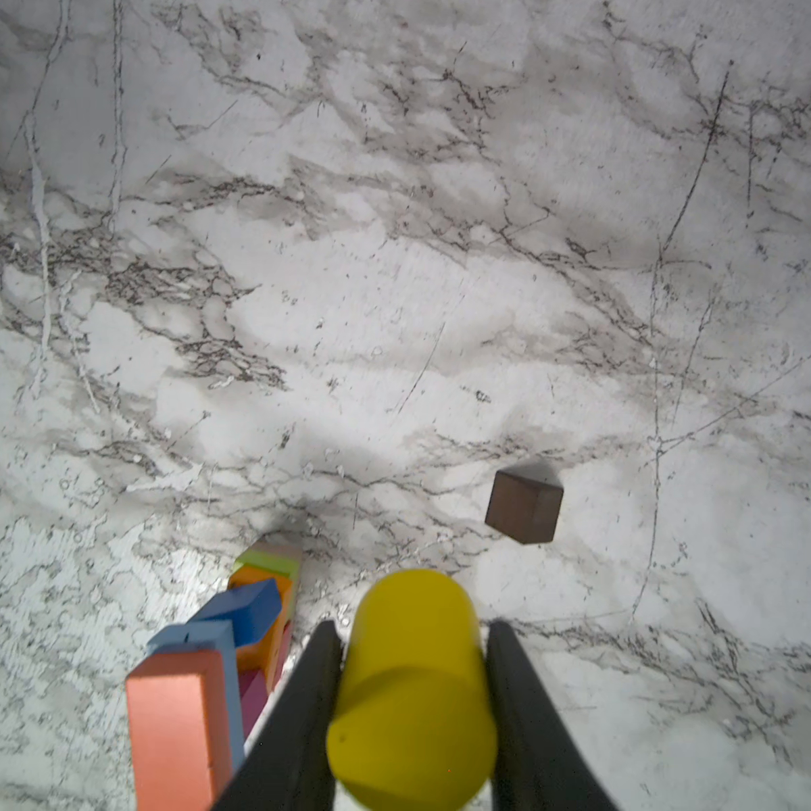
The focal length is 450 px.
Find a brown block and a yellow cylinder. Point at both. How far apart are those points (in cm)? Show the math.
Brown block: pixel (524, 507), depth ≈ 23.8 cm
Yellow cylinder: pixel (413, 674), depth ≈ 7.7 cm
Gap across the image ≈ 5.8 cm
Depth gap = 23.8 - 7.7 = 16.1 cm
Distance = sqrt(gap across the image^2 + depth gap^2) = sqrt(5.8^2 + 16.1^2) = 17.1 cm
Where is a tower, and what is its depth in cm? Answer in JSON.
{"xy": [215, 674], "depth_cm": 16.6}
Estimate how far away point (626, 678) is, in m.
0.252
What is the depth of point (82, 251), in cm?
26.8
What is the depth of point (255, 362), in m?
0.262
